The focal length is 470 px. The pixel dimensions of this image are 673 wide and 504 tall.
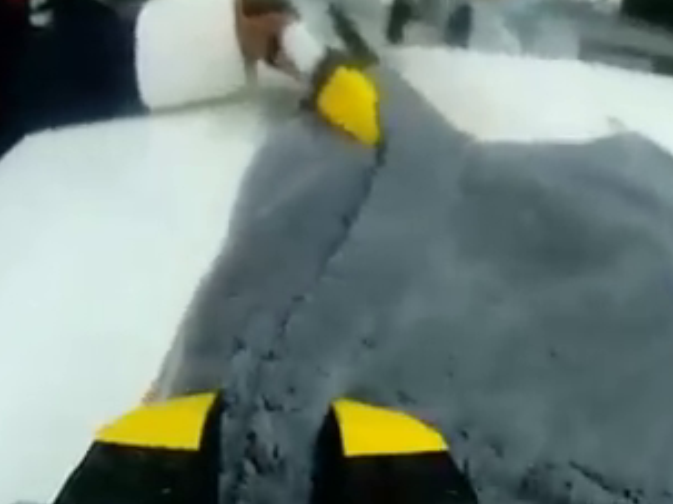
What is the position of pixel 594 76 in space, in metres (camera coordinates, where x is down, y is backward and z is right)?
(-0.247, -0.613, 0.406)

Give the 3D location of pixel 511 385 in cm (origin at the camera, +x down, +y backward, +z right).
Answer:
(4.0, -12.9, 5.2)

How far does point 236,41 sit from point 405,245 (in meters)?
0.248

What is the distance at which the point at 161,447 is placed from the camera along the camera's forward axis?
8.5 cm

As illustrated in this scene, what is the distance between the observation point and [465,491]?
0.256 feet

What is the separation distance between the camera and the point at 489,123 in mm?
389

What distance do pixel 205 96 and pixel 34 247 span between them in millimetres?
216

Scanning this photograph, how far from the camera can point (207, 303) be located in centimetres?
14.9

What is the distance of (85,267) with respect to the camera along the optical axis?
0.649 feet

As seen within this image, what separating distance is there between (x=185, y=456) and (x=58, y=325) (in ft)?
0.382

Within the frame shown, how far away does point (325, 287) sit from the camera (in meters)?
0.156

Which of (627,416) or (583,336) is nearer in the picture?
(627,416)

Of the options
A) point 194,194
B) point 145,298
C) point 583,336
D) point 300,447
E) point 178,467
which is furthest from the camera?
point 194,194

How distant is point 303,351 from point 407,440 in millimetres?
46

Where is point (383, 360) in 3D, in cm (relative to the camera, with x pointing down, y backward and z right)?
(3.2, -13.5, 1.4)

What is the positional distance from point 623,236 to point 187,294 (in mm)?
190

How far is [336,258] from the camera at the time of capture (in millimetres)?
171

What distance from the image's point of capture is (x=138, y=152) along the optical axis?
1.005 ft

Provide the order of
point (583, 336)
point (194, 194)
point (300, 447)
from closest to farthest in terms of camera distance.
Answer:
point (300, 447) → point (583, 336) → point (194, 194)

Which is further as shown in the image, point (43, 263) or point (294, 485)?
point (43, 263)

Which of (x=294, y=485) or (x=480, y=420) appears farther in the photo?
(x=480, y=420)

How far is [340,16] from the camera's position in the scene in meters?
0.315

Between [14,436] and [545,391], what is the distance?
16.5 cm
